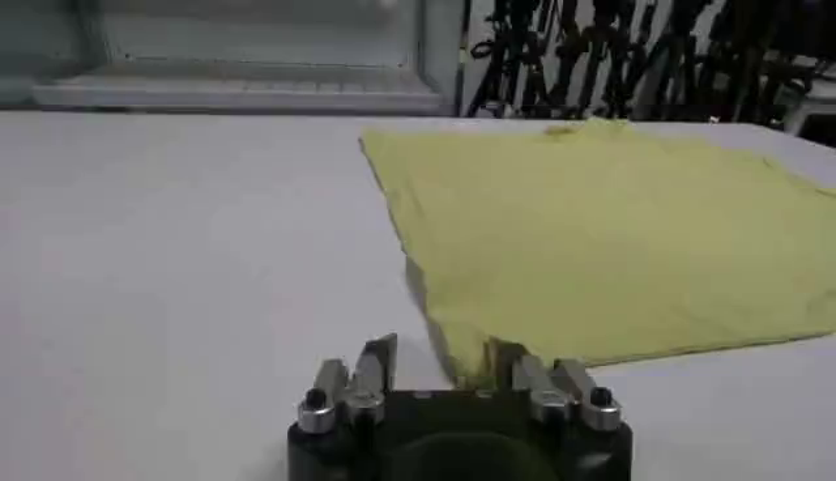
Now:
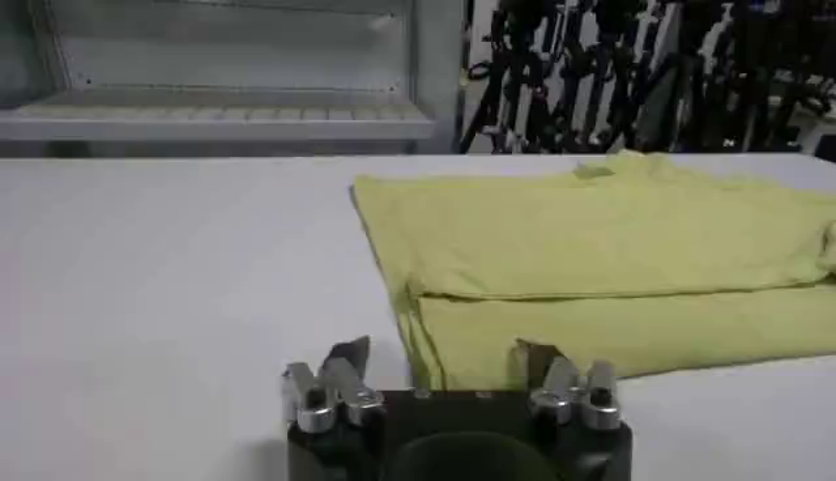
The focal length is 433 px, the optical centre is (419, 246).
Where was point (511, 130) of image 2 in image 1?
[509, 104]
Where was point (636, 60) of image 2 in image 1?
[632, 41]
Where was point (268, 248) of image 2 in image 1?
[300, 175]
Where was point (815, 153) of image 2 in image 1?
[799, 132]
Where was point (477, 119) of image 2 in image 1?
[480, 94]
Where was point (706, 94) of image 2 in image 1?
[699, 74]
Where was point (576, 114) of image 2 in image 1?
[571, 91]
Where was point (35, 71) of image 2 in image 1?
[81, 45]
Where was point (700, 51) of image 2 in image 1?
[692, 32]
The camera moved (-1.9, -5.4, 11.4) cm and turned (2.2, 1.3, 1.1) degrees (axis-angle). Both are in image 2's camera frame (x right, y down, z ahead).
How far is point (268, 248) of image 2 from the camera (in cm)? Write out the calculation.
Match in image 1: (300, 175)
Lens distortion: small
Without the rotation = (300, 175) rotated by (-2.2, -1.3, -1.1) degrees = (289, 194)
Shift in y = 194 - 248 = -54 px
Pixels from centre = 194 - 246 = -52 px
Depth = (focal length * move down - pixels from centre * move ahead) / shift = (433 * (-5.4) - (-52) * 11.4) / (-54) = (-2338.2 - (-592.8)) / (-54) = -1745.4 / (-54) = 32.3 cm
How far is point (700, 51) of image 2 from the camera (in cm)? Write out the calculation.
Match in image 1: (692, 32)
Lens distortion: small
Without the rotation = (692, 32) rotated by (-2.2, -1.3, -1.1) degrees = (670, 50)
Shift in x = 670 - 700 = -30 px
Pixels from centre = 670 - 419 = 251 px
Depth = (focal length * move right - pixels from centre * move ahead) / shift = (433 * (-1.9) - 251 * 11.4) / (-30) = (-822.7 - 2861.4) / (-30) = -3684.1 / (-30) = 122.8 cm
